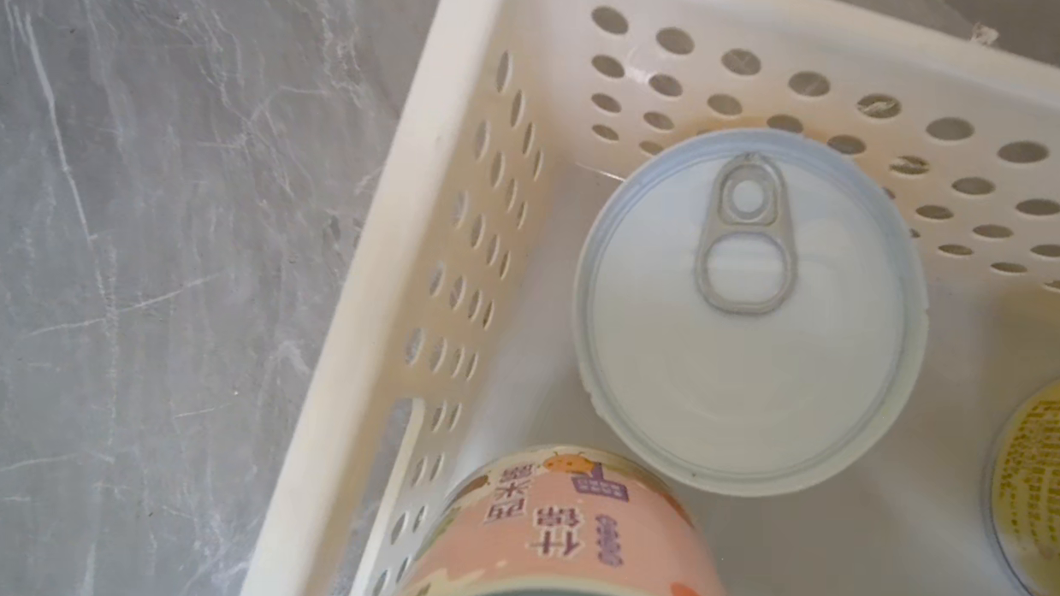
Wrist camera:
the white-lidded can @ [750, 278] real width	7.8 centimeters
